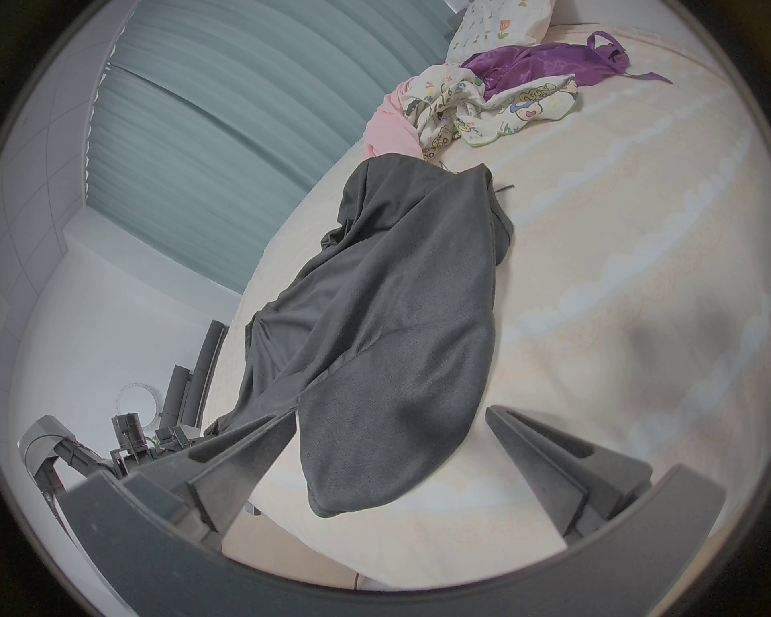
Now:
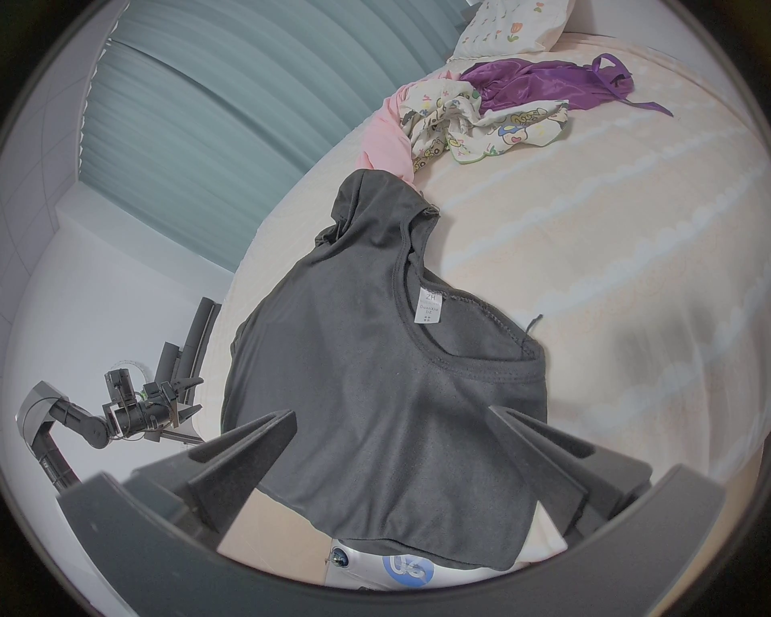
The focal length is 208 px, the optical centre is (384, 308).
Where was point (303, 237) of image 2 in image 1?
[309, 248]
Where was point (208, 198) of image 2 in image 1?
[214, 221]
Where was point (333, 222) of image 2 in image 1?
[339, 225]
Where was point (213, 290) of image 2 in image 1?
[222, 313]
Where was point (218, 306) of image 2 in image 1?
[227, 328]
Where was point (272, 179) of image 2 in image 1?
[277, 200]
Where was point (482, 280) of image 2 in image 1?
[530, 254]
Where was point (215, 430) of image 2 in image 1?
hidden
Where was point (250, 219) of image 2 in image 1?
[257, 241]
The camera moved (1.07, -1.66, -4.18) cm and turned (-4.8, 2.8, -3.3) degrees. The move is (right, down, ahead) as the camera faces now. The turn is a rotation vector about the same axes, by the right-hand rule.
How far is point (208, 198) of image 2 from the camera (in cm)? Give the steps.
Same point in image 1: (214, 221)
Lens distortion: too large to triangulate
Depth by eye: about 143.4 cm
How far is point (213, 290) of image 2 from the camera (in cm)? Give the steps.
Same point in image 1: (222, 313)
Lens distortion: too large to triangulate
Depth by eye: about 203.9 cm
